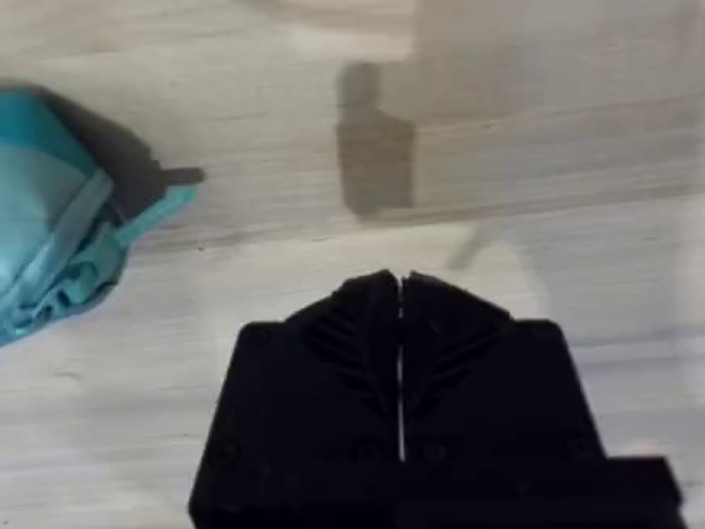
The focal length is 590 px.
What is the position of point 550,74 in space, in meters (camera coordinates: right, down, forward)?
(0.071, -0.068, 0.204)

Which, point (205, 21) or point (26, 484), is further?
point (26, 484)

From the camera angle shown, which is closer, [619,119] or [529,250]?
[619,119]

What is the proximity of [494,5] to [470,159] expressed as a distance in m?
0.06

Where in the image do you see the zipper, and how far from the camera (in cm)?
(58, 265), 19.8 cm

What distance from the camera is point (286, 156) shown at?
233 mm

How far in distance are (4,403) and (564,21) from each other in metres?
0.35

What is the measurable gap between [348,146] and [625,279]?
14.3 centimetres

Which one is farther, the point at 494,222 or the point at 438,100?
the point at 494,222

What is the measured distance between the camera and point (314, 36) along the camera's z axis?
202 mm

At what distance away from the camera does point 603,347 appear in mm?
294

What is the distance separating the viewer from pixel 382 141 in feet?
0.74

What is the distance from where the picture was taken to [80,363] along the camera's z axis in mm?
323

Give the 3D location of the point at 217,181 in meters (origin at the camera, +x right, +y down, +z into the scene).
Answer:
(-0.055, -0.034, 0.243)

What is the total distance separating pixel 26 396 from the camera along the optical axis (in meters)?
0.34

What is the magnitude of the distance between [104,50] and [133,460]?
0.878ft

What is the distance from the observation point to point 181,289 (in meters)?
0.28

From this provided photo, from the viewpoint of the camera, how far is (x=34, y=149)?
0.20 metres
